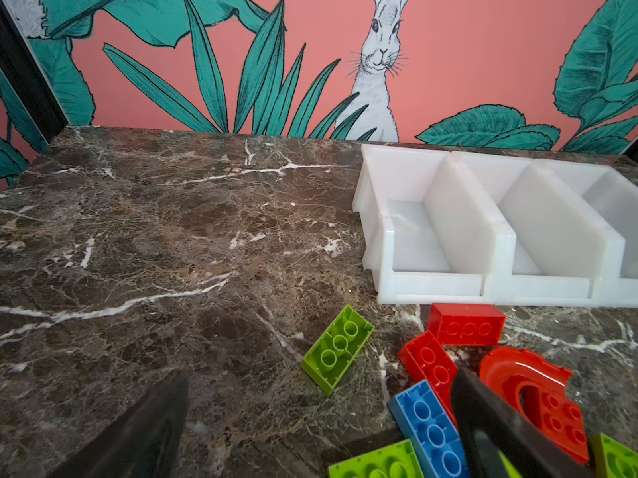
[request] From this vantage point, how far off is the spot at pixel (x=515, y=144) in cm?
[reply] 59.8
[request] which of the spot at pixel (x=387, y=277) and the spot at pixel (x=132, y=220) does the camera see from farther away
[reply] spot at pixel (x=132, y=220)
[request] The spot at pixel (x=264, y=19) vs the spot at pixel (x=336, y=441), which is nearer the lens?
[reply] spot at pixel (x=336, y=441)
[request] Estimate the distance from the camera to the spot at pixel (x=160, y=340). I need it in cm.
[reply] 23.7
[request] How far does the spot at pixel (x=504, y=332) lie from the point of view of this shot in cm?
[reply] 28.4
